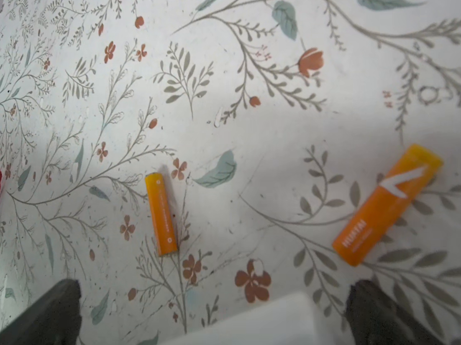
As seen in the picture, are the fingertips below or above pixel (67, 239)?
below

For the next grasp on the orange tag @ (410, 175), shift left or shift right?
right

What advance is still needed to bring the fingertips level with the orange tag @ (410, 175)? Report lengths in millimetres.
12

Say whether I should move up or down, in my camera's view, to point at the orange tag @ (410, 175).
up

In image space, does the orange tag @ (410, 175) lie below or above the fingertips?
above

